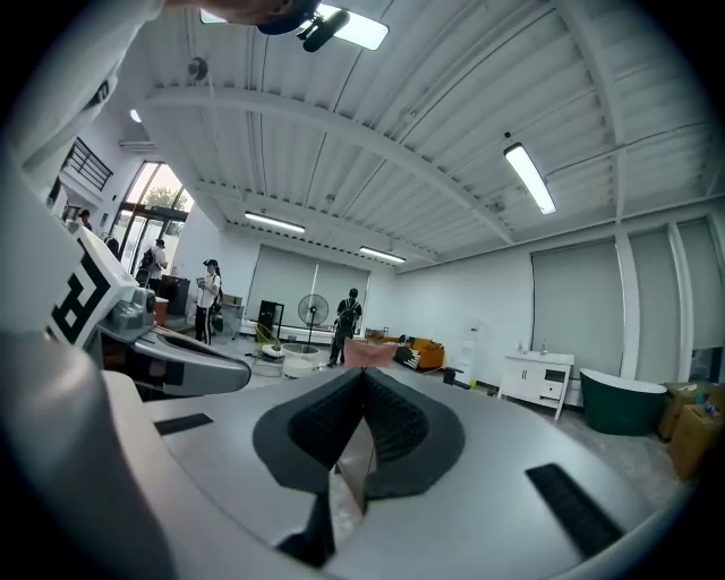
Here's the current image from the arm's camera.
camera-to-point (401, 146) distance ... 4.9 ft
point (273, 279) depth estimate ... 15.2 ft
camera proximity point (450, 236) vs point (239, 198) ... Point (239, 198)
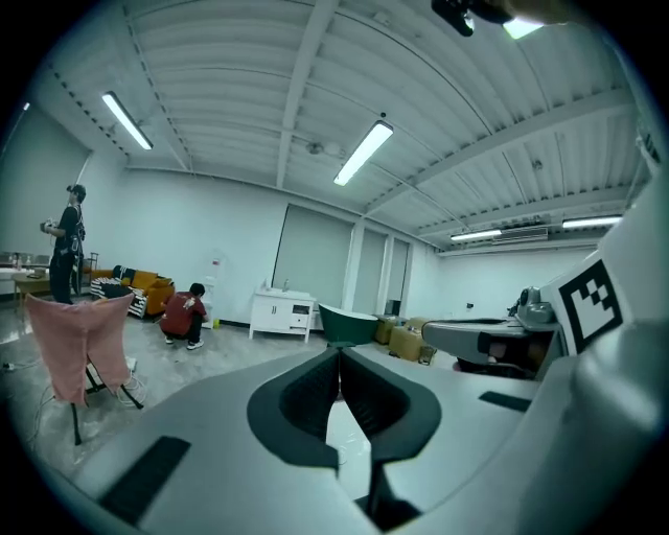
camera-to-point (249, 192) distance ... 8.9 ft
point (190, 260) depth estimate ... 7.4 ft
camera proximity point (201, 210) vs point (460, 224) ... Point (201, 210)
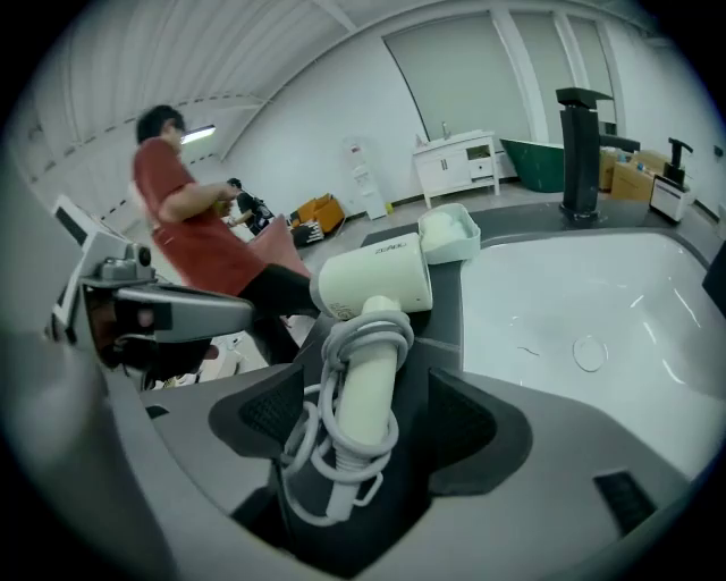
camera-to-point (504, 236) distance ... 0.7 ft
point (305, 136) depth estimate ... 7.6 ft
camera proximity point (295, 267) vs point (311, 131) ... Point (295, 267)
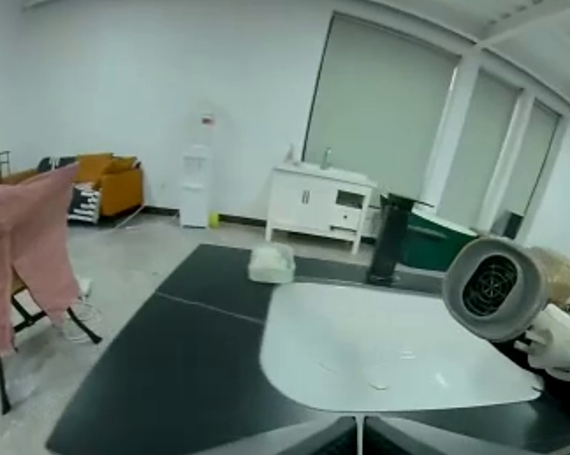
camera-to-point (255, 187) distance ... 10.5 ft
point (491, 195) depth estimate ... 9.8 ft
